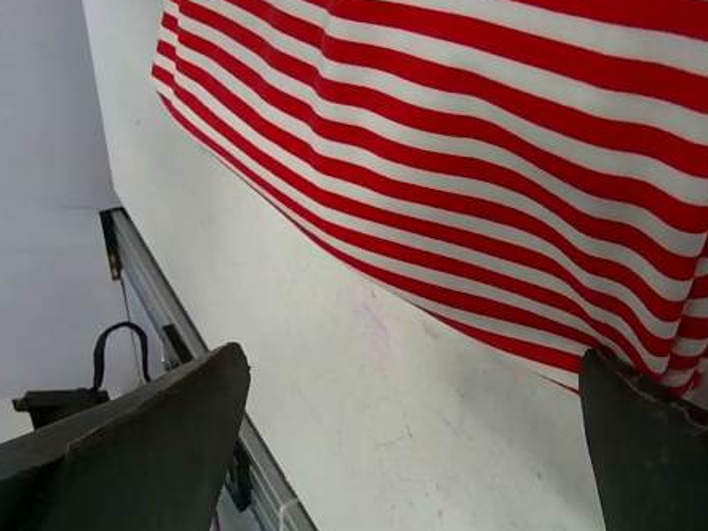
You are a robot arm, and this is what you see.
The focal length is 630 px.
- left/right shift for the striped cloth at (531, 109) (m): 0.02 right
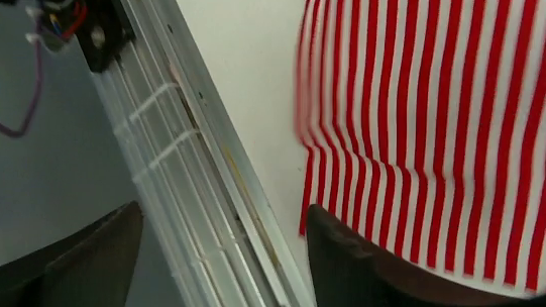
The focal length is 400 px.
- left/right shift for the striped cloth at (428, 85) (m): 0.11 right
